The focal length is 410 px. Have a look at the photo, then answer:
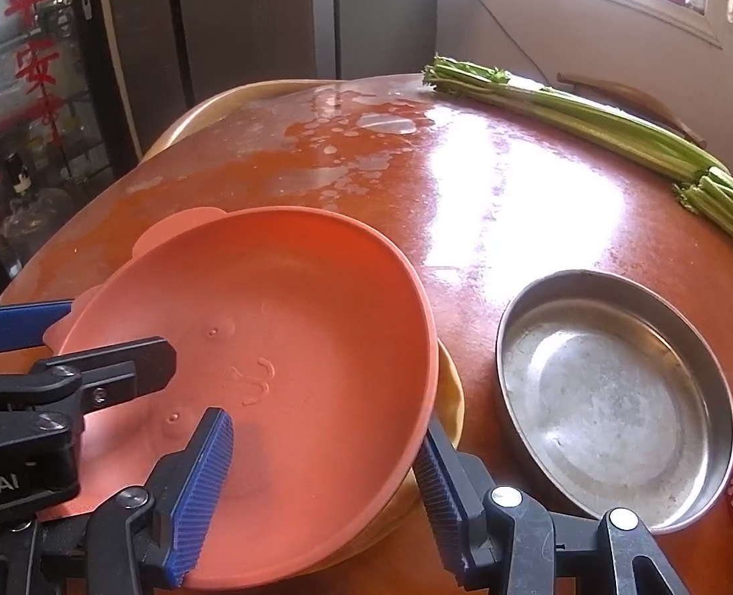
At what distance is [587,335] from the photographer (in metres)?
0.190

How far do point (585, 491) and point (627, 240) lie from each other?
21.2 cm

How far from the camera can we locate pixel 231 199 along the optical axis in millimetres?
272

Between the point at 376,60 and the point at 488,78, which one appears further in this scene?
the point at 376,60

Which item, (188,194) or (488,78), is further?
(488,78)

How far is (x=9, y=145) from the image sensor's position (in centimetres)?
94.7

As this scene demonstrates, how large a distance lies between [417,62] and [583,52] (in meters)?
0.528

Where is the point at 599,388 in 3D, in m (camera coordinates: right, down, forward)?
(0.112, 0.041, 0.169)

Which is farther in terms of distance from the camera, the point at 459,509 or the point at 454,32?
the point at 454,32

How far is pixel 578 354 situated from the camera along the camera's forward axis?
18.2 cm

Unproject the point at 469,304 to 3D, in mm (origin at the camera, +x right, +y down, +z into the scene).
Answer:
(53, 3, 207)

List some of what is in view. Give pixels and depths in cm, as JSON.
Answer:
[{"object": "empty steel dish", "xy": [614, 395], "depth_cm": 16.5}, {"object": "yellowish plate", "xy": [448, 395], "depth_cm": 13.7}, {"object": "pink plastic plate", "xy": [279, 360], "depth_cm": 14.7}]

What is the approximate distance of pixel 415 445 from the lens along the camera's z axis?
3.84 inches

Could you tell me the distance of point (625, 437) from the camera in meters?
0.150

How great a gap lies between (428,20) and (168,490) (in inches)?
53.54

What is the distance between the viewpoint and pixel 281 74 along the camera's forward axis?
81.6cm

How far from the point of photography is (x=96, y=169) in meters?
1.402

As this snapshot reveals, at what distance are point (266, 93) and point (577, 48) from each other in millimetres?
977
